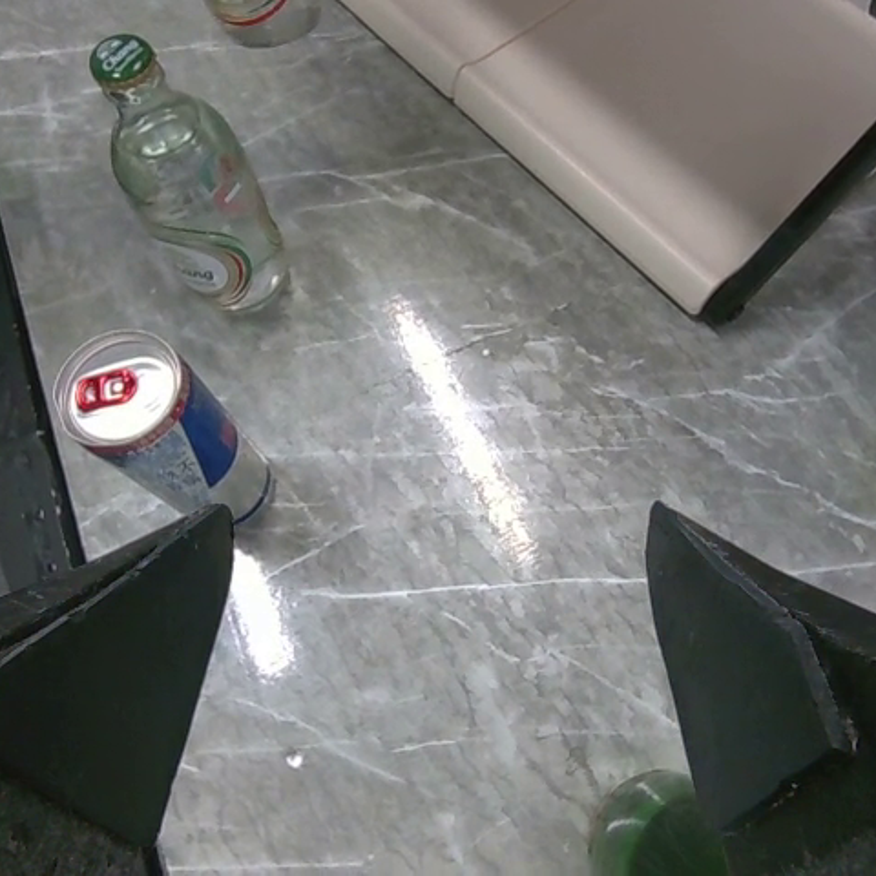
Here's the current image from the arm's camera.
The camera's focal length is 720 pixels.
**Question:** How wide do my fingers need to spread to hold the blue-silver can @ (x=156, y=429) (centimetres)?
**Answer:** Something like 5.1 cm.

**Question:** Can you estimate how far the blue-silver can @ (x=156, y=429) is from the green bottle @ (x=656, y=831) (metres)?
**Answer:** I get 0.239 m.

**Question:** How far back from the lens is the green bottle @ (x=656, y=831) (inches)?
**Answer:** Around 10.1 in.

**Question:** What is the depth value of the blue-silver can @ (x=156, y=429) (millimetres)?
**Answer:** Close to 279 mm.

